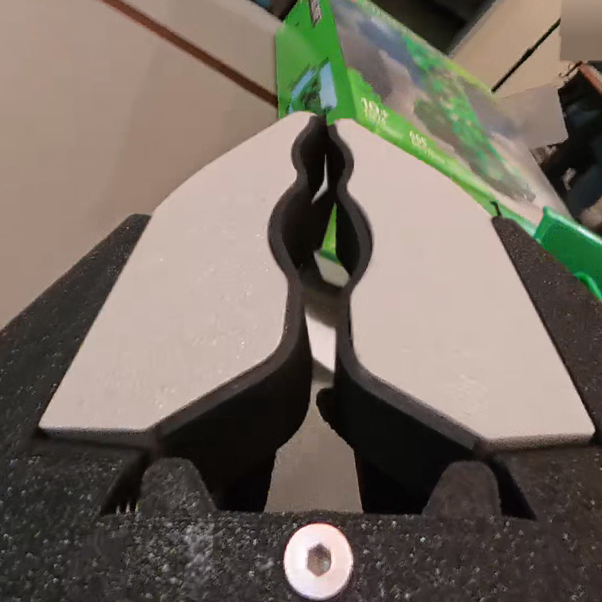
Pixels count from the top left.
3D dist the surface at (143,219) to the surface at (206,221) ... 0.010 meters
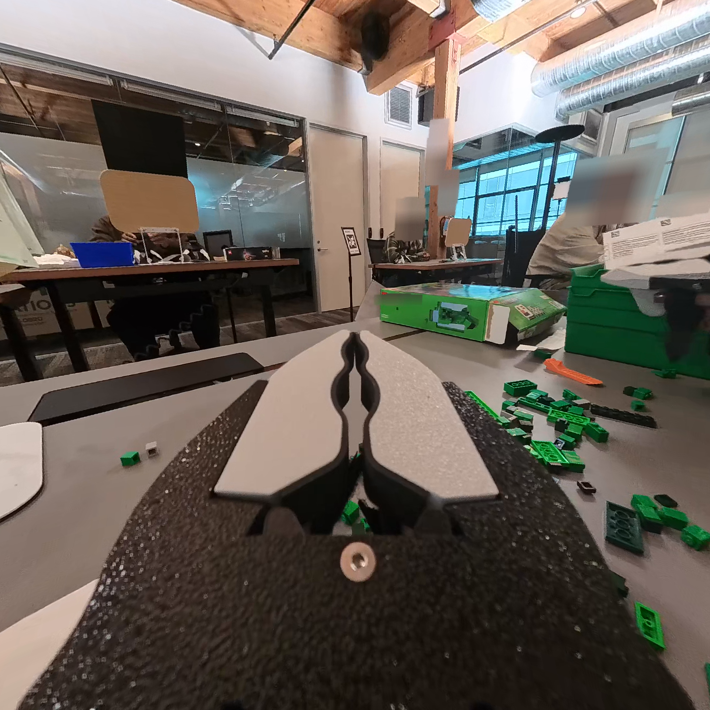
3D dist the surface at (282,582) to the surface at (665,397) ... 0.455 meters
